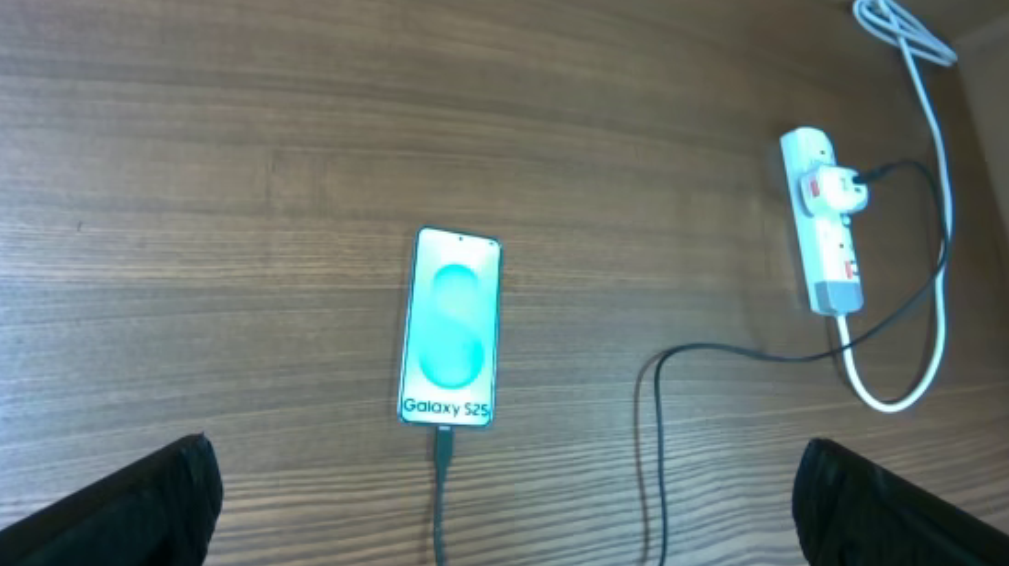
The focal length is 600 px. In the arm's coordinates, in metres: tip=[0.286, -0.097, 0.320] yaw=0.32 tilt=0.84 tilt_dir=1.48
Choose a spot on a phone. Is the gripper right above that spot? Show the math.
Phone: at (451, 328)
Where the gripper would land: (305, 445)
Offset right in the image ≈ 0.094 m
Offset up in the image ≈ 0.085 m
Image right, in the arm's axes = (cos(yaw), sin(yaw)) = (cos(0.32), sin(0.32)) = (0.949, 0.315)
Image up, in the arm's axes = (-sin(yaw), cos(yaw)) = (-0.315, 0.949)
Move = offset right · image right + offset up · image up = 0.094 · (0.949, 0.315) + 0.085 · (-0.315, 0.949) = (0.062, 0.110) m
Target = tip + move = (0.286, -0.097) + (0.062, 0.110) = (0.348, 0.013) m
Distance to move = √(0.062² + 0.110²) = 0.126 m
Lined up (within 0.02 m)? 0.126 ≥ 0.02, so no
